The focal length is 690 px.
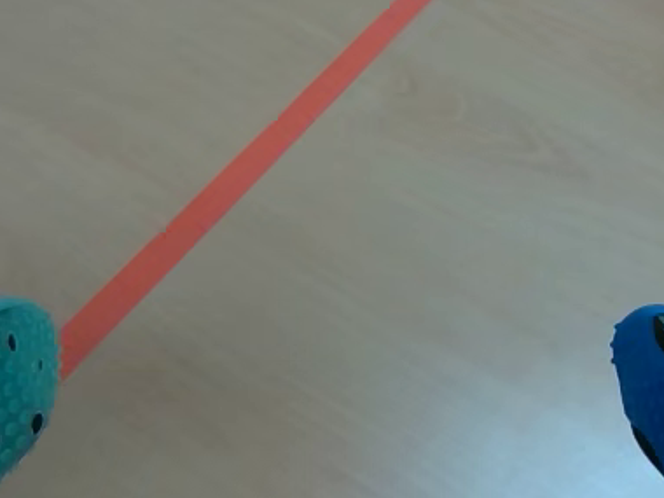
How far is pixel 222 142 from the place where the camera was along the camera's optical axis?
0.414m

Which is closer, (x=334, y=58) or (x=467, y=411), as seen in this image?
(x=467, y=411)

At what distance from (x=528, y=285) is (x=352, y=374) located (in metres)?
0.108

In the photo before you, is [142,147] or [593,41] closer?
[142,147]

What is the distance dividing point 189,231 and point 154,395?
0.312 feet

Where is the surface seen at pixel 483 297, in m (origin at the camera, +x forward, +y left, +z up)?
(0.353, -0.079, -0.026)

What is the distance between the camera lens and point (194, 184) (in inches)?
15.58

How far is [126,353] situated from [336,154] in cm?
16.5

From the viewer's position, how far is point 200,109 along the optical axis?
1.413 feet

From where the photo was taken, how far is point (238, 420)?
31.3cm

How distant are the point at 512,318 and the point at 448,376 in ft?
0.161

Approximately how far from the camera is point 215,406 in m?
0.317

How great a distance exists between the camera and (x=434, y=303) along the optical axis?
1.150ft

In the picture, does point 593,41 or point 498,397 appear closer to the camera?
point 498,397

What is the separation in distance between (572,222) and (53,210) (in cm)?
28.5

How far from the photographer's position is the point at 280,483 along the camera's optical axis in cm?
29.6

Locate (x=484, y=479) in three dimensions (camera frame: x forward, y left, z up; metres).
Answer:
(0.296, -0.069, -0.104)

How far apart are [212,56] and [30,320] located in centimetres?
37.8

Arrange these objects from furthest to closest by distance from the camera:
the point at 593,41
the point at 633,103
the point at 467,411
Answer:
the point at 593,41, the point at 633,103, the point at 467,411

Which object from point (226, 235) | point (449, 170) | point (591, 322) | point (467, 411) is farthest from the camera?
point (449, 170)

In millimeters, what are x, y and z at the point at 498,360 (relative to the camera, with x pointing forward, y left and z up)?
(331, -83, -56)

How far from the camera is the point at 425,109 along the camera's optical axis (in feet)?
1.424

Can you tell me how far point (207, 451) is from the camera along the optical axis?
0.304m
